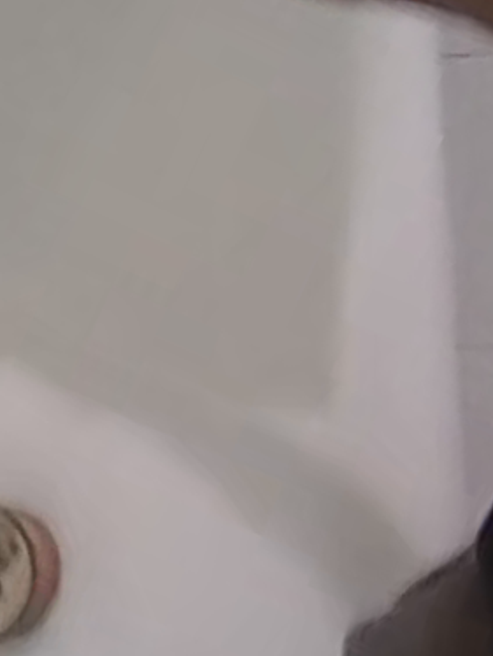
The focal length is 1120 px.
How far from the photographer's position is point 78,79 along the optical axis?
4.197 feet

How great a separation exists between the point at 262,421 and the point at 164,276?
206 mm

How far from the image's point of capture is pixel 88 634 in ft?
4.058

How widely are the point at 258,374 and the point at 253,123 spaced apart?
0.290 m

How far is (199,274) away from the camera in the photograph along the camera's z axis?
1.327 meters

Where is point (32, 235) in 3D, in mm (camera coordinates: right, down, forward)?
(-248, -106, 1303)

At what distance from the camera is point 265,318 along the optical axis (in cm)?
132.6

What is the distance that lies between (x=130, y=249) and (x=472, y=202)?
41.3 centimetres

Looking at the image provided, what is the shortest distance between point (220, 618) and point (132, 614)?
3.90 inches

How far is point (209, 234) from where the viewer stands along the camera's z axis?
1.325 meters

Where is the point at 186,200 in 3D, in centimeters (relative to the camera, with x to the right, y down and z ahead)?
(-6.9, -14.8, 131.5)

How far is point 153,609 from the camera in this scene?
1257 mm

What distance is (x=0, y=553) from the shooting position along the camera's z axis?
44.16 inches

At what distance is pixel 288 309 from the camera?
133.0 centimetres

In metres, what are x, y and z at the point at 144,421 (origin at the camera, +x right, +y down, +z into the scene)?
(-0.119, 0.110, 1.308)

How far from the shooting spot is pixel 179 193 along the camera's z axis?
4.307 ft

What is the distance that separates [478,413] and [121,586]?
46.8 cm

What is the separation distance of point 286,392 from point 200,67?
384 millimetres
